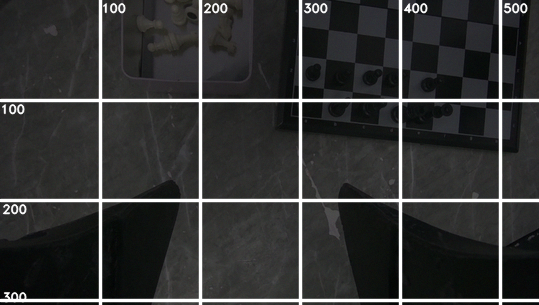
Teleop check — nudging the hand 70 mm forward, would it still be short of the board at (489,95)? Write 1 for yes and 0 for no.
1
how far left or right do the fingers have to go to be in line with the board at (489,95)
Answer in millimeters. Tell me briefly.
Close to 255 mm to the right.
